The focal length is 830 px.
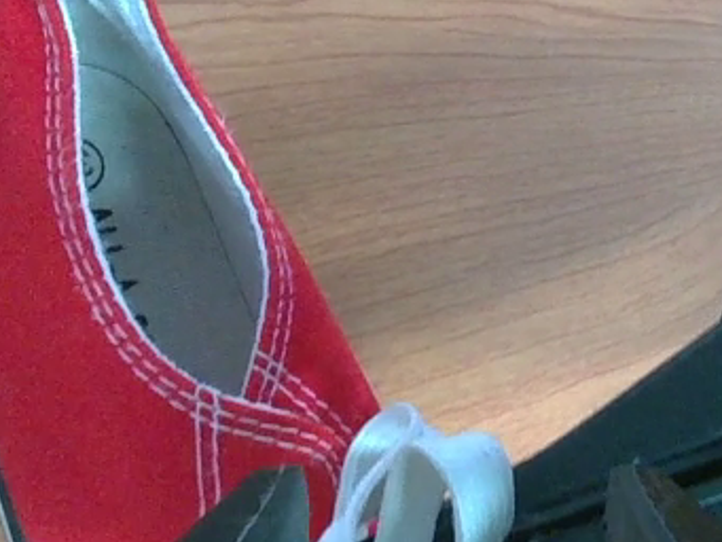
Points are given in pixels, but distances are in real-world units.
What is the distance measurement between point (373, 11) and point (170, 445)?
0.530 feet

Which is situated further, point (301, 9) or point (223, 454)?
point (301, 9)

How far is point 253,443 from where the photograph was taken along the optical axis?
0.14m

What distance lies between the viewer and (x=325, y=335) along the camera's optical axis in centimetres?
16.3

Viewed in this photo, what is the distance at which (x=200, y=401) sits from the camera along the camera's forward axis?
0.463ft

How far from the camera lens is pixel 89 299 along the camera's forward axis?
0.14 metres

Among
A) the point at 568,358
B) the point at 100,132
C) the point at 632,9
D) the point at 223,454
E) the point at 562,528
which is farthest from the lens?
the point at 632,9

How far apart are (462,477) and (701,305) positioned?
228 millimetres

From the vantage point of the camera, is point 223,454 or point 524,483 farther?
point 223,454

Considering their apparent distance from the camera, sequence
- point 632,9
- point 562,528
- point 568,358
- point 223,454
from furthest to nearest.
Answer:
point 632,9
point 568,358
point 223,454
point 562,528

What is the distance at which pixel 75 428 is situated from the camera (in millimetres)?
149

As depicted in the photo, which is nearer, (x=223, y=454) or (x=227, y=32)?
(x=223, y=454)

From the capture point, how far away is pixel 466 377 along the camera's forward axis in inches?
9.61

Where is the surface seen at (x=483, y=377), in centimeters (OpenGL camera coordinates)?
(3.7, -3.2, -24.7)

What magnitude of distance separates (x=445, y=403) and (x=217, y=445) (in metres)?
0.11

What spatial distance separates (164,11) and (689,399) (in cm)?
17.4

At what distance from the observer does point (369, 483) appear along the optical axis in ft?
0.38

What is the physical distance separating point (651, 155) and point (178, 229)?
19.4cm

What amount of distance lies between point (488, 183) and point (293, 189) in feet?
0.22

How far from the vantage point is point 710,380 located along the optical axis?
0.353 feet

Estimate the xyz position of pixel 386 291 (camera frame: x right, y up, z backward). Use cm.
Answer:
(0.8, -0.6, -23.7)

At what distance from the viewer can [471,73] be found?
0.27 meters

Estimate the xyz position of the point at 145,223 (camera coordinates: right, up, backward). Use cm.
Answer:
(-4.6, 1.0, -18.2)
